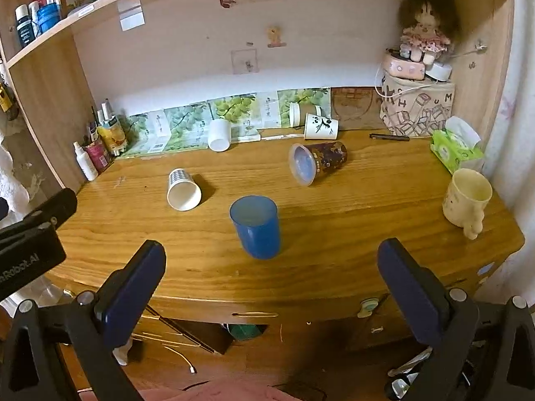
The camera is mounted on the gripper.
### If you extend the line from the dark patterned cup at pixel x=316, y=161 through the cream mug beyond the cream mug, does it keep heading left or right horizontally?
right

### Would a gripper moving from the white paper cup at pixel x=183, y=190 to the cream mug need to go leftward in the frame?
no

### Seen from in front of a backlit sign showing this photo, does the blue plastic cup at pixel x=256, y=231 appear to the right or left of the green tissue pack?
left

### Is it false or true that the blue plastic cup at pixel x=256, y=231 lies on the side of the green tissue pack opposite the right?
true

